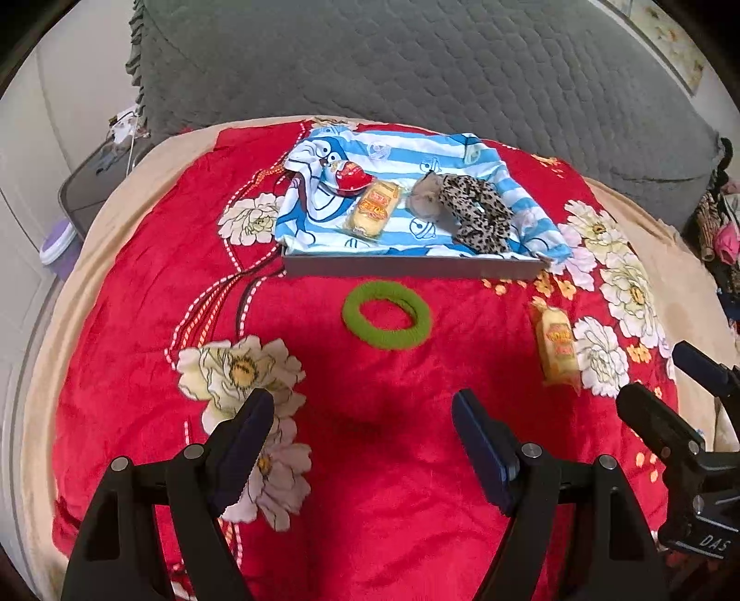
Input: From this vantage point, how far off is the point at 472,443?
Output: 89 millimetres
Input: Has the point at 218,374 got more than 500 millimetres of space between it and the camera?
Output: no
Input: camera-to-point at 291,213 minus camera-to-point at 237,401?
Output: 61 millimetres
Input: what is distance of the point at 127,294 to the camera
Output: 251 millimetres
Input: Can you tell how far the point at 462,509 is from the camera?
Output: 184 millimetres
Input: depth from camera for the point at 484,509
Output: 183 millimetres
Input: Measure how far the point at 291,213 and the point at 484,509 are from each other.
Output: 340 millimetres
